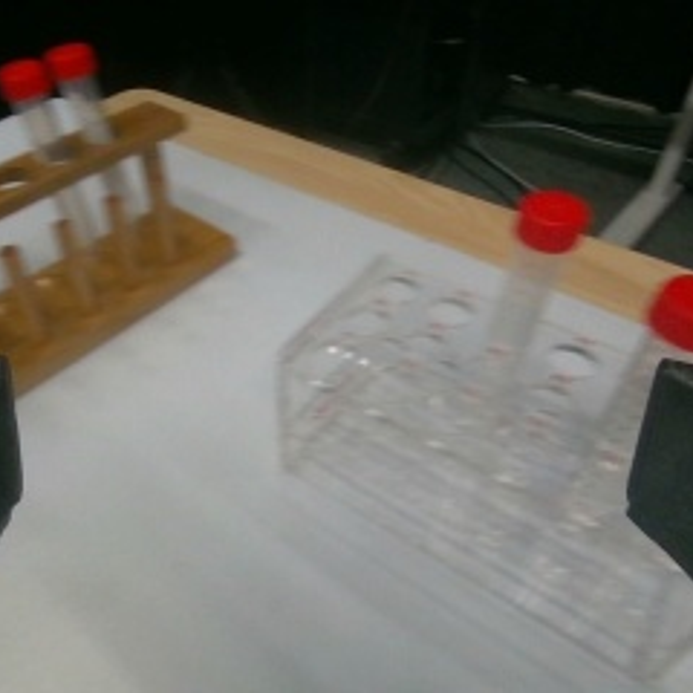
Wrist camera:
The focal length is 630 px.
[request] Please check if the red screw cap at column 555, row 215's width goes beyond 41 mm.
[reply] nope
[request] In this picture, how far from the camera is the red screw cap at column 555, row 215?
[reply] 196 mm
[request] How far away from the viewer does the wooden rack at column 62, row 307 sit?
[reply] 349 mm
